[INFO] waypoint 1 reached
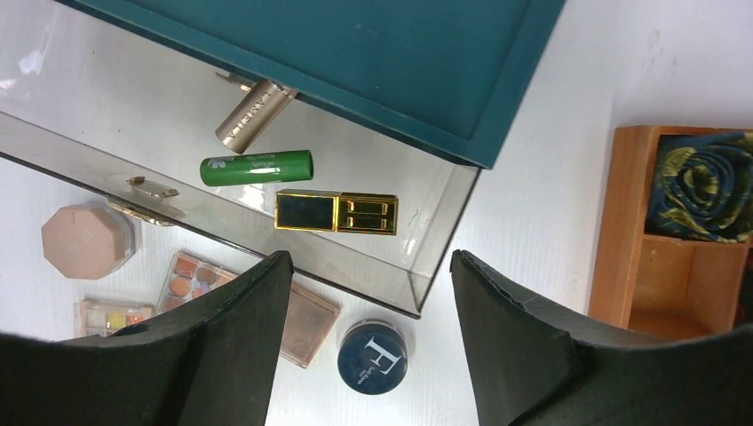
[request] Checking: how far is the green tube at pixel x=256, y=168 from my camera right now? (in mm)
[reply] approximately 232 millimeters
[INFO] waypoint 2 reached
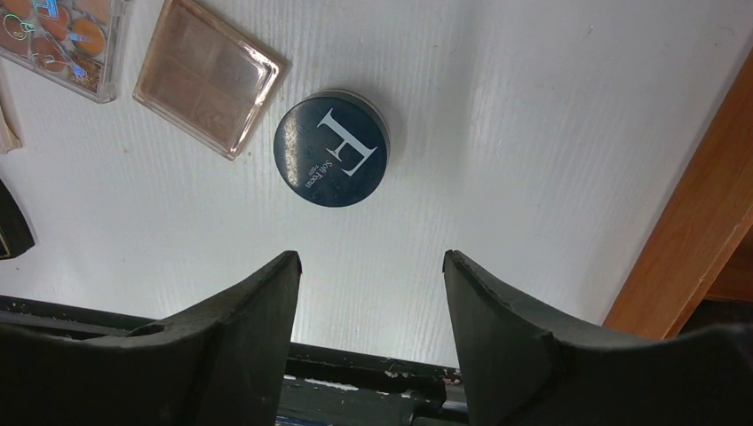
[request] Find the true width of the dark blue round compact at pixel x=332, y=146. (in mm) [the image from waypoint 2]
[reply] approximately 63 millimeters
